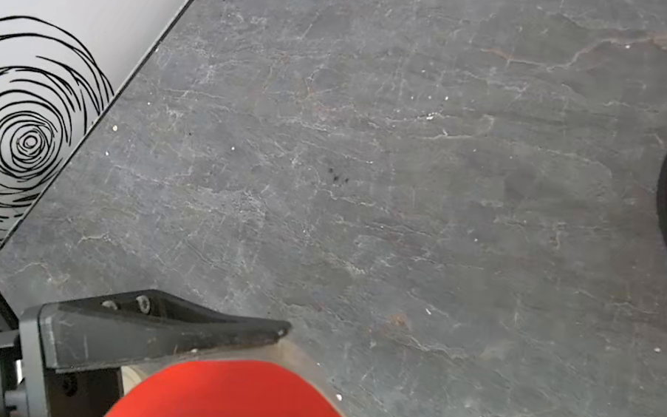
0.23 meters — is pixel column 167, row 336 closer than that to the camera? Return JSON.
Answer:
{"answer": true}
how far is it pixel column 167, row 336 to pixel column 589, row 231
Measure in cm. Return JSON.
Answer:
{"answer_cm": 39.4}
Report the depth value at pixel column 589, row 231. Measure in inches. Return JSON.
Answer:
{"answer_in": 17.9}
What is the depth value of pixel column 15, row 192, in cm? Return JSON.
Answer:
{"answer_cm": 65.4}
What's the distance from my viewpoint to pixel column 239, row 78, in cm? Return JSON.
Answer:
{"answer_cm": 61.7}
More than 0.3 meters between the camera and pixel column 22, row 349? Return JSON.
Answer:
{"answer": false}
